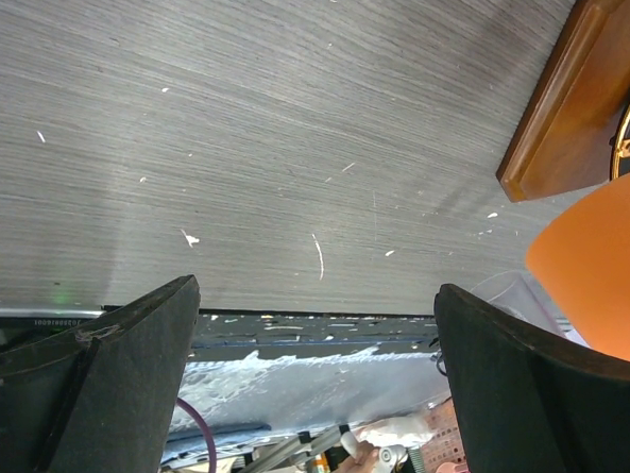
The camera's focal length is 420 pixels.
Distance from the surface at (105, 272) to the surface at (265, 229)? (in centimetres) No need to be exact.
About 13 cm apart.
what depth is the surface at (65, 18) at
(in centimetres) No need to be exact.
Approximately 18 cm.
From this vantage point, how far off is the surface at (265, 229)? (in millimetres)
325 mm, roughly.
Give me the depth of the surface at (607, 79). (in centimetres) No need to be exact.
Estimated at 27 cm.
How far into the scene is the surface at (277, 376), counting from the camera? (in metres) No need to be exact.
It's roughly 0.59 m from the lens.
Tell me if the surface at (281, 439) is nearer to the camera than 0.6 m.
no
